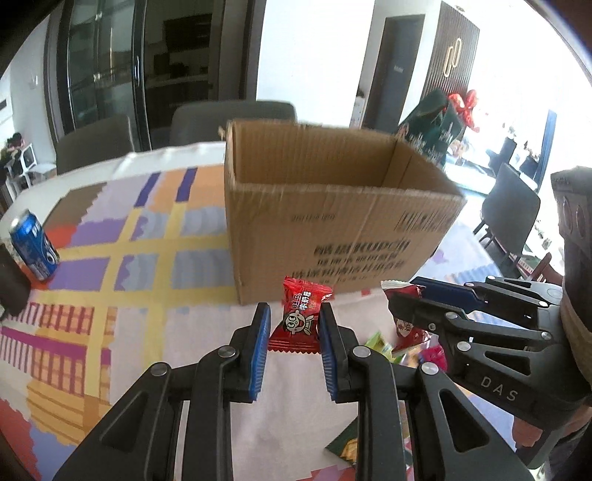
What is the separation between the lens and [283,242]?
6.73 inches

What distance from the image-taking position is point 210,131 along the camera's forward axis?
1.776ft

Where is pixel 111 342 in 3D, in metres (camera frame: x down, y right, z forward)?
(0.102, -0.204, 0.178)

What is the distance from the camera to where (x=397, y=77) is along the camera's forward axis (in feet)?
7.248

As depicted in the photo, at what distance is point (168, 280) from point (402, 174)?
1.110 ft

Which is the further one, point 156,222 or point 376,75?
point 376,75

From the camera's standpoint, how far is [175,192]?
371 mm

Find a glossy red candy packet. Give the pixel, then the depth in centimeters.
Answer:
(300, 318), 11.3 centimeters

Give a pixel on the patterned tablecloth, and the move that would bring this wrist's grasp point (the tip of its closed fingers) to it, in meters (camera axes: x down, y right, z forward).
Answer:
[122, 236], offset (-0.058, -0.269, 0.153)

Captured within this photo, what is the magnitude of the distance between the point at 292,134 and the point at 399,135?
22.9 cm

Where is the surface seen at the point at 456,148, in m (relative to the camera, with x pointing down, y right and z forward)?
(-1.195, 1.880, 1.928)

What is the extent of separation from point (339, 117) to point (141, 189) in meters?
1.274

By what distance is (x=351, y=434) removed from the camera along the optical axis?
153mm

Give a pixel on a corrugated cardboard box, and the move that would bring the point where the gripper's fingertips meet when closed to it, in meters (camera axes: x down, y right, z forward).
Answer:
[332,225], offset (-0.054, 0.030, 0.036)

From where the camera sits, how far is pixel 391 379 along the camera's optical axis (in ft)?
0.198

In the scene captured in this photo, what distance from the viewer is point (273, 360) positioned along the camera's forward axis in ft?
0.667

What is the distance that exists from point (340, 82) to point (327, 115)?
0.769 feet

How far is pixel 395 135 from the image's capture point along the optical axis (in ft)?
1.156

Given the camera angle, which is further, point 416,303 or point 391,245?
point 391,245

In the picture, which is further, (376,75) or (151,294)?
(376,75)
